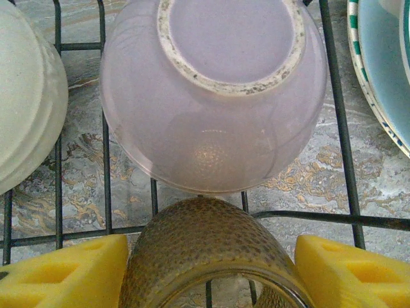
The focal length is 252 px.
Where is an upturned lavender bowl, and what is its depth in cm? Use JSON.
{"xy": [218, 96], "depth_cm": 8.2}
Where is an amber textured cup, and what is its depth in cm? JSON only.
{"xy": [205, 244], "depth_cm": 7.7}
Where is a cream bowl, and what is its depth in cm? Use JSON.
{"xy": [26, 96], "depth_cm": 10.9}
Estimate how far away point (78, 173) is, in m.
0.160
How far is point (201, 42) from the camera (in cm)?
8.3
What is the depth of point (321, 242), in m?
0.081
